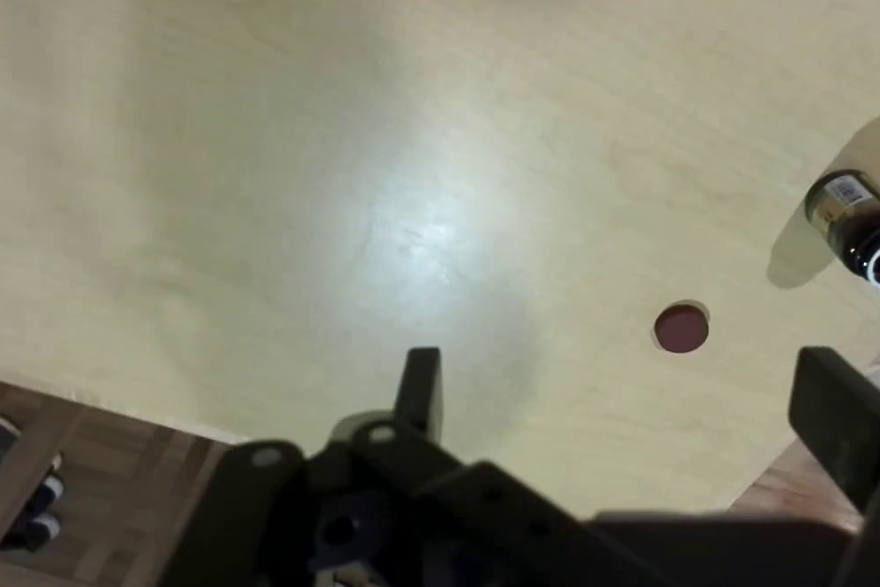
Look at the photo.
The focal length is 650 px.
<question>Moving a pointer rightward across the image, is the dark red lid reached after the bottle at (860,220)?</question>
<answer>no</answer>
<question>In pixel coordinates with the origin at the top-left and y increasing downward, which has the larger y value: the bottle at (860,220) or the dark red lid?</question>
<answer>the dark red lid</answer>
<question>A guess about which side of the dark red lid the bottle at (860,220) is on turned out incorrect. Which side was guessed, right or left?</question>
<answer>left</answer>
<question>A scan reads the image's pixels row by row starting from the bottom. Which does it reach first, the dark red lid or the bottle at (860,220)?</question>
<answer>the dark red lid</answer>
